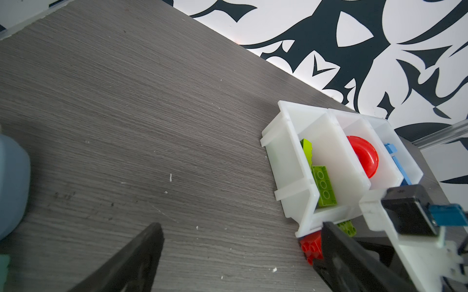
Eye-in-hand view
remaining stroke from the fingertips to the red lego located at (311, 242) = 8 cm
lateral correction for the block located at (327, 200) = 15 cm right
required lateral move for the red lego located at (311, 242) = right
